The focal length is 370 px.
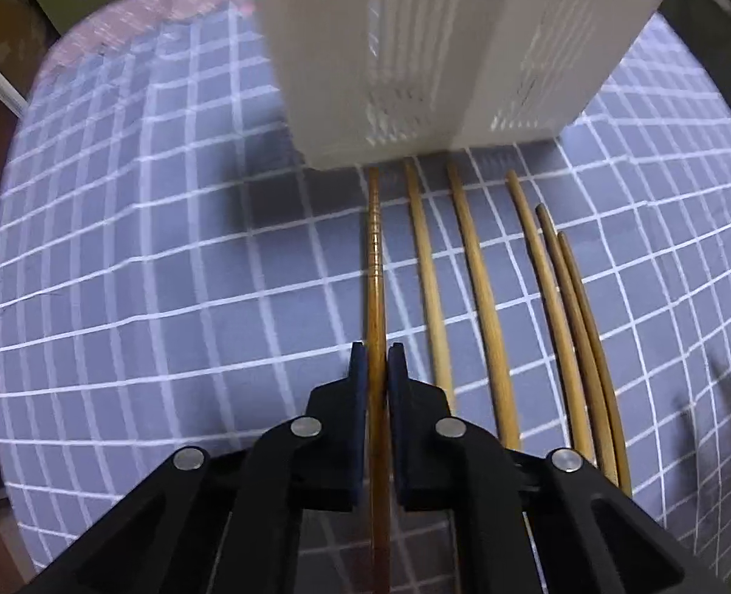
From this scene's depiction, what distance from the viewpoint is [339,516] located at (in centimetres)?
12.8

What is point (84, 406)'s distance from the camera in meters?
0.136

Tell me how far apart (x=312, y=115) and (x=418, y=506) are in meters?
0.125

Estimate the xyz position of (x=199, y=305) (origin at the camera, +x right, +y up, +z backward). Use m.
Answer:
(-0.069, -0.005, -0.146)

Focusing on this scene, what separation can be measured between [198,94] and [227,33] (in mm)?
55

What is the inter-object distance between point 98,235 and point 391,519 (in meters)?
0.187

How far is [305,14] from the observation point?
0.076 metres

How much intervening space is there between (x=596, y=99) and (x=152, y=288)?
0.848 feet

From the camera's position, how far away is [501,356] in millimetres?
138

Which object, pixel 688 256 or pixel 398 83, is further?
pixel 688 256

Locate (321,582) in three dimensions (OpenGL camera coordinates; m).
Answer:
(-0.019, -0.120, -0.122)

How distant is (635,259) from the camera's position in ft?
0.483

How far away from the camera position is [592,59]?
103 millimetres

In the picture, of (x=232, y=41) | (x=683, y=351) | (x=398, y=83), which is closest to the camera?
(x=398, y=83)

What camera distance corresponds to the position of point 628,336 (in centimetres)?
14.0

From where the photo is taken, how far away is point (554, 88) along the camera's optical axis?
0.399ft

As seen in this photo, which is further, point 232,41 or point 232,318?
point 232,41

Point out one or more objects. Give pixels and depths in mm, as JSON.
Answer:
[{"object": "darkest chopstick", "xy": [375, 260], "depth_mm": 146}]
